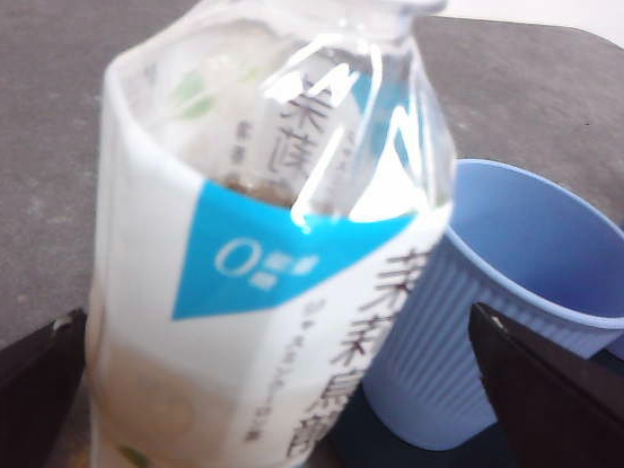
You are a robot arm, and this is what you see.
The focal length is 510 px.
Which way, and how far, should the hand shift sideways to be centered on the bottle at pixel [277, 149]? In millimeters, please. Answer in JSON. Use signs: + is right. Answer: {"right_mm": -2}
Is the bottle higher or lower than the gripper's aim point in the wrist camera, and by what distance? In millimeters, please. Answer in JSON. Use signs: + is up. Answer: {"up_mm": 49}
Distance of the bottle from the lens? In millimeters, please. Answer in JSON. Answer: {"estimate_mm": 85}
